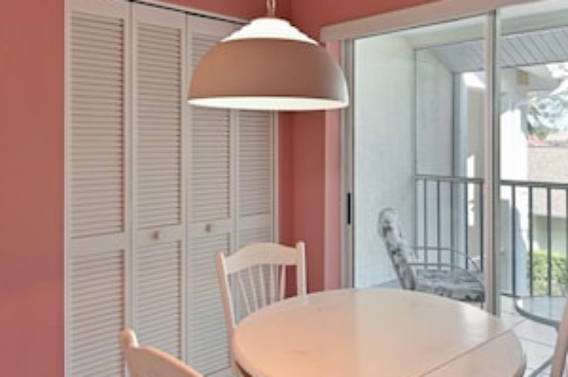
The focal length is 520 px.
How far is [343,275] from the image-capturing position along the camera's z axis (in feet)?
10.7

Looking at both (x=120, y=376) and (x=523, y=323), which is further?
(x=120, y=376)

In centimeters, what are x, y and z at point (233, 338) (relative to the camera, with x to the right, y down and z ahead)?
(-16, 47, 173)

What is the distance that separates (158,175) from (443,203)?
169 cm

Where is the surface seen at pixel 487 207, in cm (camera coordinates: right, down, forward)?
(98, 8, 246)

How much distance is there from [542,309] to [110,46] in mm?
2493

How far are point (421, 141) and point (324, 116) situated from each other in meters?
0.65

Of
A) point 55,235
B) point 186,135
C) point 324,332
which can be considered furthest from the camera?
point 186,135

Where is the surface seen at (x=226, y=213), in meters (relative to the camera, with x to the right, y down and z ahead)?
(-0.33, 0.13, 3.08)

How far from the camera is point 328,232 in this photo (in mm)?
3202

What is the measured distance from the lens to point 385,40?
10.1ft

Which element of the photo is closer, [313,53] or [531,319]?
[313,53]

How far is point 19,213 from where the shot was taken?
2276mm

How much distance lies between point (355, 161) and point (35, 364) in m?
1.96

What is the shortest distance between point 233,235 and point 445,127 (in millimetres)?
1407

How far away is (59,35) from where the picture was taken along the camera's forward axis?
91.4 inches

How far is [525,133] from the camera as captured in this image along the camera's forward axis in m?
2.39

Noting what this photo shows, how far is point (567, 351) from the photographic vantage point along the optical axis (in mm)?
1761

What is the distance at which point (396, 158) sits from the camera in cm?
331

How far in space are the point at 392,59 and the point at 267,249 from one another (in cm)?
144

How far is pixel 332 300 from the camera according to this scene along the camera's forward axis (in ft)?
6.96

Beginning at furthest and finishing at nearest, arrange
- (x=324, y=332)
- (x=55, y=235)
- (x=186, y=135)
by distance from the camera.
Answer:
1. (x=186, y=135)
2. (x=55, y=235)
3. (x=324, y=332)

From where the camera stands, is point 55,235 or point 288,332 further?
point 55,235
